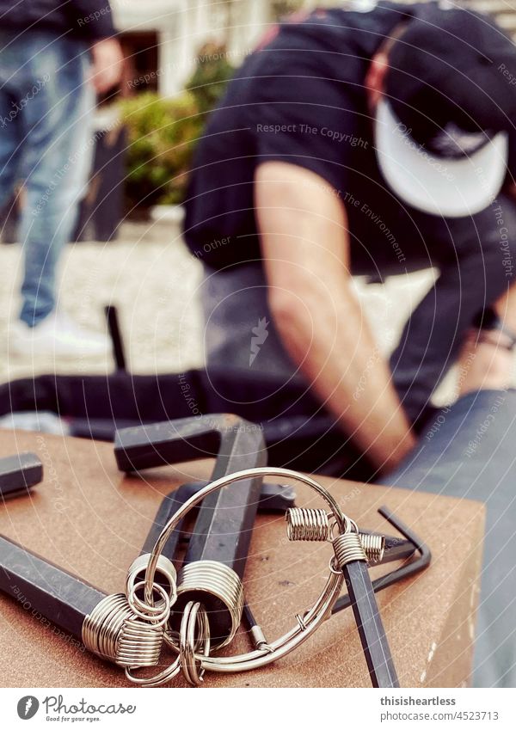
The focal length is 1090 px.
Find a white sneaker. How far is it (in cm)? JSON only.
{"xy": [56, 339], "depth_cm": 293.6}
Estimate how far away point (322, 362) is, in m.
2.183
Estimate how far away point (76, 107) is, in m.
2.489
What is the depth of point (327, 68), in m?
2.102
